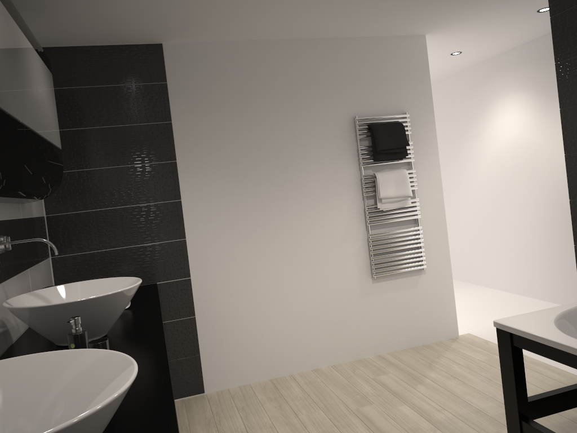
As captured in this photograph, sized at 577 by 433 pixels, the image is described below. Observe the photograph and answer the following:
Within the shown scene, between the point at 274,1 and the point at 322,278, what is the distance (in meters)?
2.02

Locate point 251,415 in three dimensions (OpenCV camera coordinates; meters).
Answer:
(-0.24, 1.36, 3.16)

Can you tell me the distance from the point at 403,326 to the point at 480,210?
2.32 meters

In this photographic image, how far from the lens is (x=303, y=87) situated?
12.6ft

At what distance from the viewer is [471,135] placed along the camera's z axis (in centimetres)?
574

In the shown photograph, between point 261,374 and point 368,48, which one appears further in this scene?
point 368,48

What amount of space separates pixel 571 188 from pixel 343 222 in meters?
1.58

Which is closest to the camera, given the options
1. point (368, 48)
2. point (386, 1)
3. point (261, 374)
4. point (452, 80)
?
point (386, 1)

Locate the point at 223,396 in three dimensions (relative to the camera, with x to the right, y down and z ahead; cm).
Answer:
(-46, 138, 352)

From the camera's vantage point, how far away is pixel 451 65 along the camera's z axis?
17.9 feet

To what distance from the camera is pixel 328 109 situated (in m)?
3.89

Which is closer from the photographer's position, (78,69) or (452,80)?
(78,69)

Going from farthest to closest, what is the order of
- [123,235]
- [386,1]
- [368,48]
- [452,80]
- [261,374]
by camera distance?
[452,80]
[368,48]
[261,374]
[123,235]
[386,1]

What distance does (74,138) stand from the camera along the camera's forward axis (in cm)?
337

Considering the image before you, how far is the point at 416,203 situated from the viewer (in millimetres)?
4034

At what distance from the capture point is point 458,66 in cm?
556

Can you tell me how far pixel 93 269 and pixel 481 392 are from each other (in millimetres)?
2643

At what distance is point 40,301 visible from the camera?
7.48 feet

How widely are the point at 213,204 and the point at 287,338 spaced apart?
3.78ft

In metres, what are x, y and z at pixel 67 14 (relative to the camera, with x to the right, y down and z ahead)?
(-1.26, -1.06, 2.86)

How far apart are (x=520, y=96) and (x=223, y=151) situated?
3132mm

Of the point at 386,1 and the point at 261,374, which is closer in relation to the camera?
the point at 386,1

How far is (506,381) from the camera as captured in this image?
90.1 inches
